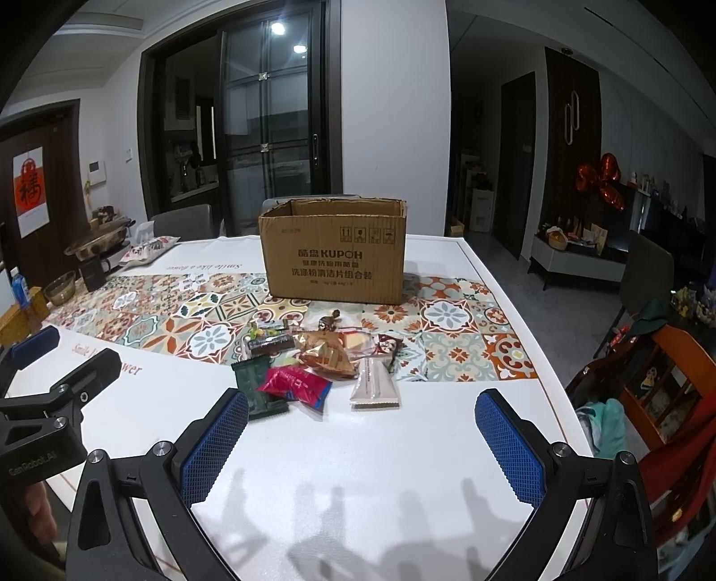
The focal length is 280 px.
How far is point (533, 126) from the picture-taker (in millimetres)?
1892

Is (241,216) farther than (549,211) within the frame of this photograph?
No

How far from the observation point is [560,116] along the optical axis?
4.869 ft

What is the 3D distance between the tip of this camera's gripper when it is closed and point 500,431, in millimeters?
67

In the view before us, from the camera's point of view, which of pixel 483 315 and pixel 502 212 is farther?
pixel 502 212

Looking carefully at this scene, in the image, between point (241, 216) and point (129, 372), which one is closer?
point (129, 372)

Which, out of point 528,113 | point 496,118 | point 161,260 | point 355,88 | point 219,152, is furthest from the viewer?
point 496,118

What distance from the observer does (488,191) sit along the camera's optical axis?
3103 mm

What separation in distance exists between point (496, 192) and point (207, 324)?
3.65 metres

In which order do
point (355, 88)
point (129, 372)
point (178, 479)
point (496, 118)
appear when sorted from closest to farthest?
point (178, 479) < point (129, 372) < point (355, 88) < point (496, 118)

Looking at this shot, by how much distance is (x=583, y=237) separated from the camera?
1891 mm

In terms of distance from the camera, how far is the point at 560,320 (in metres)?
1.64

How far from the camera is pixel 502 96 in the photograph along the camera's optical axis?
2367mm

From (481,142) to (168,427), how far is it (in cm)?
425.7

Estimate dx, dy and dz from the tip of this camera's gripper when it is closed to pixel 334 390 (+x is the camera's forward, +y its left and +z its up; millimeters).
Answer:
(175, 32, -58)

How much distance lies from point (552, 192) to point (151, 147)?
337.7cm

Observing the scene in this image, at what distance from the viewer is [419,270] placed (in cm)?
58.1

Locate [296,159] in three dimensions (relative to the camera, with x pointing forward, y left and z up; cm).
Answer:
(147.5, 40.1, 90.6)

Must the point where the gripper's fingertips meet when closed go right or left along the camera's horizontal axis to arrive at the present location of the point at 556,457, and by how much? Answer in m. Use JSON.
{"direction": "right", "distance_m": 0.058}

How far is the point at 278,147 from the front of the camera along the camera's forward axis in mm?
1439

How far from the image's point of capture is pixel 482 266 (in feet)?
1.96

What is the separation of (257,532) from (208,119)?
434.6 cm

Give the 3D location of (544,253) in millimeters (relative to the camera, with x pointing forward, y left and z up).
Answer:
(1969, -1570, 471)

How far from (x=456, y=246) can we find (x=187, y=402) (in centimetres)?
71.2

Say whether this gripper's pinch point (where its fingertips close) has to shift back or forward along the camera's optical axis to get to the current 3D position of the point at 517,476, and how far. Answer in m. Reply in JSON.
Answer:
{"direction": "back", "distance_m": 0.063}

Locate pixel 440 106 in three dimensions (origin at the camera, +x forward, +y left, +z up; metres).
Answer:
(1.150, -0.421, 1.086)

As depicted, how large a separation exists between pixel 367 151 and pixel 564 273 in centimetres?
190.5
